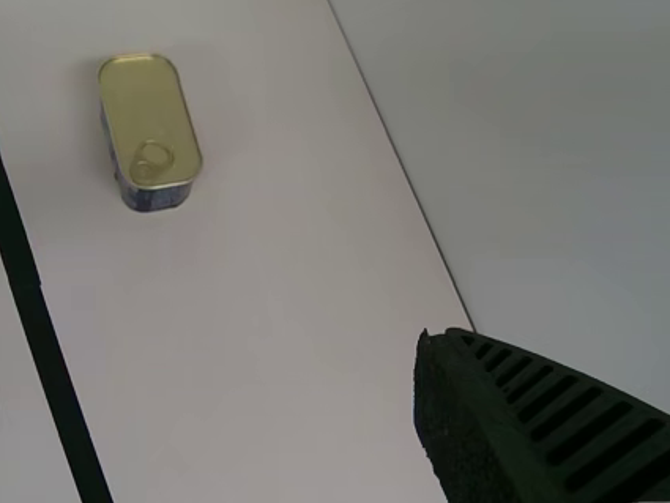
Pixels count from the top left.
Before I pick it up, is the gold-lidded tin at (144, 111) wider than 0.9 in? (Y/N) Y
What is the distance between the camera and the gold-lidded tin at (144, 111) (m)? I'd say 0.418 m.
